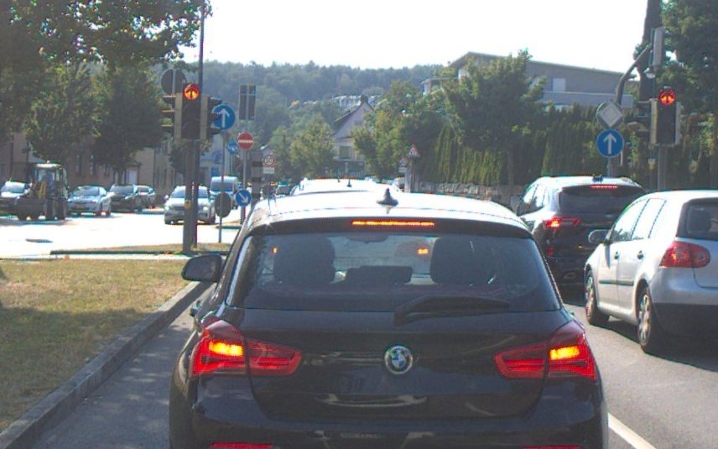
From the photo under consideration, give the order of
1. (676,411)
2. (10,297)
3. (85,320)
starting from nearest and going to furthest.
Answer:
(676,411) → (85,320) → (10,297)

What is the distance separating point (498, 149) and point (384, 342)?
57.5 m

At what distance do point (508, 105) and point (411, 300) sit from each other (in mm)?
57201

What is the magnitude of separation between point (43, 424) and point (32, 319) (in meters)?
5.91

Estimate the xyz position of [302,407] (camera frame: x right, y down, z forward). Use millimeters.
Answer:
(-198, 613, 4779)

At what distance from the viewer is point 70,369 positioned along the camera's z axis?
9.90 meters

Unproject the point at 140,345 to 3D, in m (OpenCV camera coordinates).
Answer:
(-1.95, 1.03, 12.10)

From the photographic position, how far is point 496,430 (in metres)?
4.82

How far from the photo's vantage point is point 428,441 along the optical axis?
15.7 feet

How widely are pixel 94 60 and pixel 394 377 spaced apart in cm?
1338

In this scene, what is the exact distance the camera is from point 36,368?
10036 mm

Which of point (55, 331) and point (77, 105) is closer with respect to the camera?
point (55, 331)

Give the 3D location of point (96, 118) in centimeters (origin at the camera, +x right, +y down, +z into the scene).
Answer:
(-1521, -581, 7795)

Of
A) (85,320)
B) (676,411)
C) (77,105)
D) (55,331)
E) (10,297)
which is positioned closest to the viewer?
(676,411)

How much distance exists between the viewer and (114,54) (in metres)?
16.6

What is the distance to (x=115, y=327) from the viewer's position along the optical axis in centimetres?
1280

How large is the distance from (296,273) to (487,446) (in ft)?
3.21

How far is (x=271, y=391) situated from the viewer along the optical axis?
485 cm

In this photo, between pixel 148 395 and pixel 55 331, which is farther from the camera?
pixel 55 331

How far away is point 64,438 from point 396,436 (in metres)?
3.72

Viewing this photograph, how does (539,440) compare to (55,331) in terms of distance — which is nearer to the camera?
(539,440)

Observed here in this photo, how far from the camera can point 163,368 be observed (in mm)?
11268

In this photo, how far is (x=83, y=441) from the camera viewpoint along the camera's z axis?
7900 millimetres
